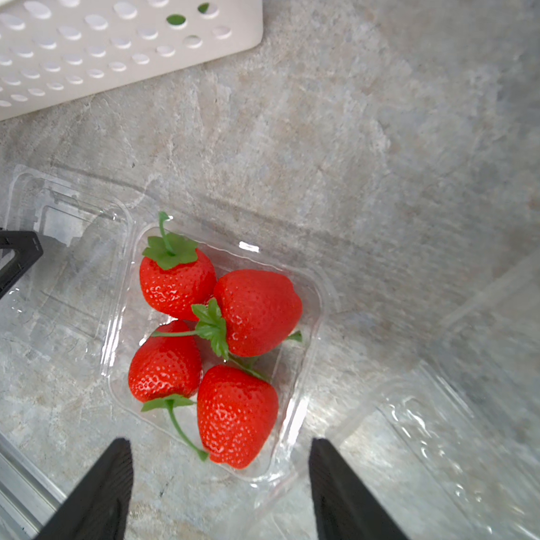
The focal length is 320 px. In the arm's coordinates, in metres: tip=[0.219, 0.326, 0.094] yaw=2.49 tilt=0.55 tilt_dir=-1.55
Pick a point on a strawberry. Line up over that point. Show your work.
Strawberry: at (238, 401)
Going straight down, the gripper lands at: (273, 382)
Gap right in the image ≈ -0.012 m
Gap up in the image ≈ -0.004 m
Image right, in the arm's axes = (cos(yaw), sin(yaw)) = (cos(2.49), sin(2.49)) = (-0.795, 0.606)
Image up, in the arm's axes = (-sin(yaw), cos(yaw)) = (-0.606, -0.795)
Move = gap right × image right + gap up × image up = -0.012 × (-0.795, 0.606) + (-0.004) × (-0.606, -0.795) = (0.012, -0.004) m
Goal = tip + move = (0.219, 0.326) + (0.012, -0.004) = (0.231, 0.322) m
Length of the move = √(0.012² + (-0.004)²) = 0.013 m
Lined up to begin with (within 0.02 m)? 0.013 < 0.02, so yes
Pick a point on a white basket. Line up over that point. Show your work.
White basket: at (18, 52)
Going straight down, the gripper lands at: (273, 382)
Gap right in the image ≈ -0.116 m
Gap up in the image ≈ 0.147 m
Image right, in the arm's axes = (cos(yaw), sin(yaw)) = (cos(2.49), sin(2.49)) = (-0.795, 0.606)
Image up, in the arm's axes = (-sin(yaw), cos(yaw)) = (-0.606, -0.795)
Move = gap right × image right + gap up × image up = -0.116 × (-0.795, 0.606) + 0.147 × (-0.606, -0.795) = (0.003, -0.187) m
Goal = tip + move = (0.219, 0.326) + (0.003, -0.187) = (0.222, 0.139) m
Length of the move = √(0.003² + (-0.187)²) = 0.187 m
Lined up to begin with (within 0.02 m)? 0.187 ≥ 0.02, so no
